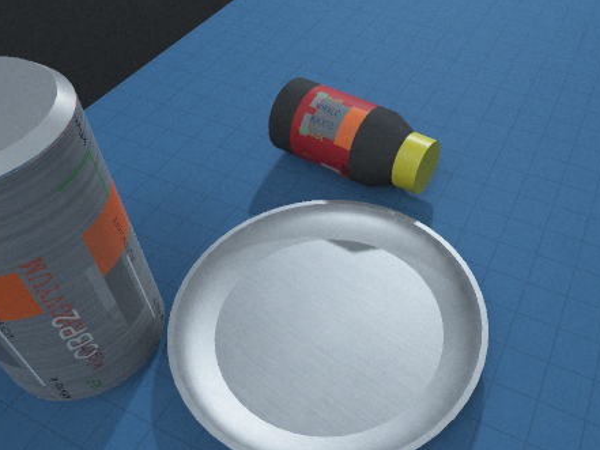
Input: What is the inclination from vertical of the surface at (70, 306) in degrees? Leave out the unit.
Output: 0
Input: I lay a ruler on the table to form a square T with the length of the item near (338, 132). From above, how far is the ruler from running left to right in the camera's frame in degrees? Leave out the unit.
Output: 50
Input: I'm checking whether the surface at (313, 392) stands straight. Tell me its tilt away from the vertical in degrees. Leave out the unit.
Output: 90
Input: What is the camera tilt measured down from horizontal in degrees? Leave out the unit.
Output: 47
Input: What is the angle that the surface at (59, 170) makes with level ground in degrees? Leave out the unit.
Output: 90
